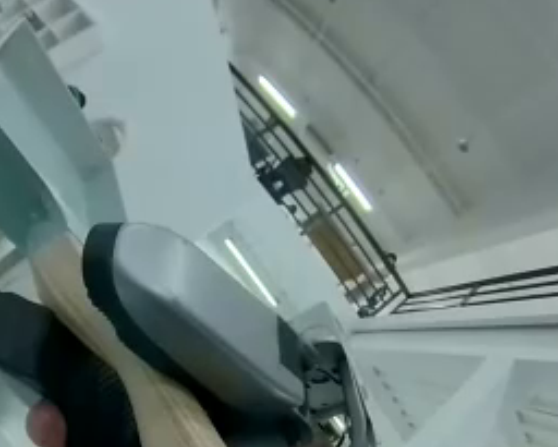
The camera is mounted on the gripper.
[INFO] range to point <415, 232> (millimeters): 7258
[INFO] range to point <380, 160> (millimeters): 7096
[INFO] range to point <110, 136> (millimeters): 2526
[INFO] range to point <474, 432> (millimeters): 1627
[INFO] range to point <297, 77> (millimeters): 7602
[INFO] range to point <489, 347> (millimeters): 2011
